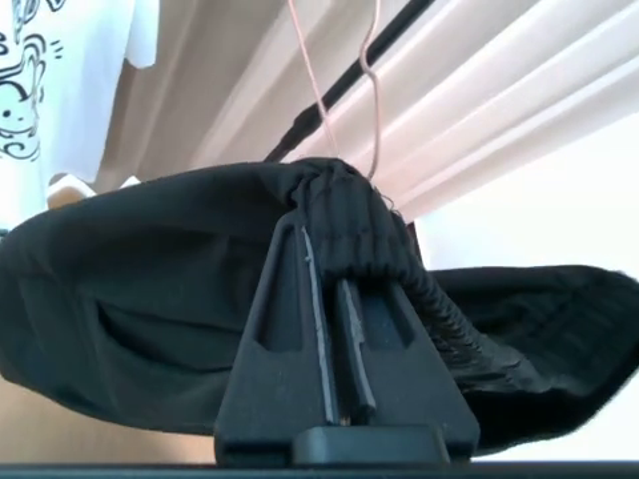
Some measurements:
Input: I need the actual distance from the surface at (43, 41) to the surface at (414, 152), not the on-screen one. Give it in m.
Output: 0.948
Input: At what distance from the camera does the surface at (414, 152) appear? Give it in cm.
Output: 123.0
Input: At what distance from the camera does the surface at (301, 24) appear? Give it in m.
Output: 0.748
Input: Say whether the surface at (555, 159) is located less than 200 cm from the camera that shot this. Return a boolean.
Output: true
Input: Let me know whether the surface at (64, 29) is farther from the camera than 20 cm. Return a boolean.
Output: true
